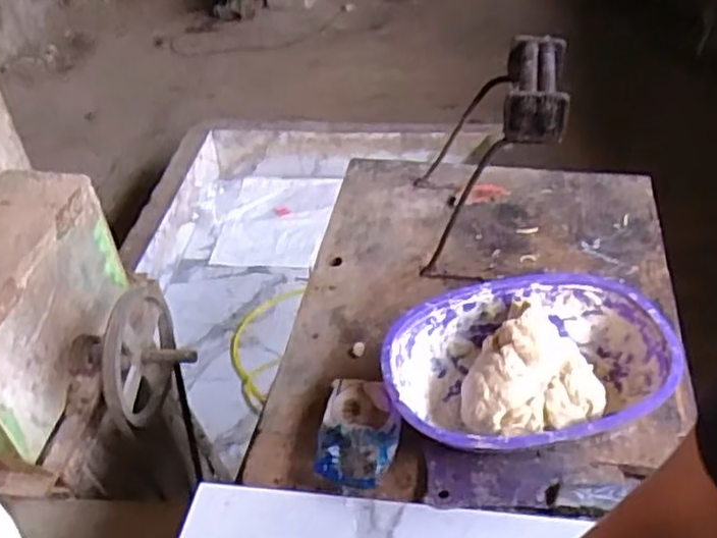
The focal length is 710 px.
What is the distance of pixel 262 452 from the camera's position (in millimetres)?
765

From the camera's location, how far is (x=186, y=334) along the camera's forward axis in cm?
207.4

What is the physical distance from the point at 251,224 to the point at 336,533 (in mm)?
1899

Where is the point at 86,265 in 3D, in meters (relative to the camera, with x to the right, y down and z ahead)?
(-0.410, -0.006, 1.104)

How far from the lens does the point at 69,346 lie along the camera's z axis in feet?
3.482

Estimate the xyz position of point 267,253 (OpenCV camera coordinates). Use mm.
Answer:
(-301, -53, 2391)

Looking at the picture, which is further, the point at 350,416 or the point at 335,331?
the point at 335,331

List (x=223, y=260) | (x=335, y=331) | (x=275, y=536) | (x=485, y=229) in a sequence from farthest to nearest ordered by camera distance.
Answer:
(x=223, y=260), (x=485, y=229), (x=335, y=331), (x=275, y=536)

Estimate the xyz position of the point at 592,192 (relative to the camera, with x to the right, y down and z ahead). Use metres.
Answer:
(0.354, -0.117, 1.057)

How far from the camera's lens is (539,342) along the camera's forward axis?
2.452 ft

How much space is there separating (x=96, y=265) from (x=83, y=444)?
273 mm

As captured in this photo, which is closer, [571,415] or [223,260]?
[571,415]

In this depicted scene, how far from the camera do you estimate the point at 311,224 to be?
245.8cm

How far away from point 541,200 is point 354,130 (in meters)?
1.444

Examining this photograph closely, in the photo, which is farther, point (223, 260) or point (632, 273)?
point (223, 260)

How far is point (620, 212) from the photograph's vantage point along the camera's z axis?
1.014 metres

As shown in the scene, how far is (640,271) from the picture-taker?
3.007 ft

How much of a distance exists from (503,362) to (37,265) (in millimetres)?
621

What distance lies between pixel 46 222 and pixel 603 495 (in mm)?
780

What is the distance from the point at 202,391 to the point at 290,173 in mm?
926

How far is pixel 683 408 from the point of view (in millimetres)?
750

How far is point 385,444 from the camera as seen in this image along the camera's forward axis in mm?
726

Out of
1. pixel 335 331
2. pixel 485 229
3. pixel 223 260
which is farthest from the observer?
pixel 223 260
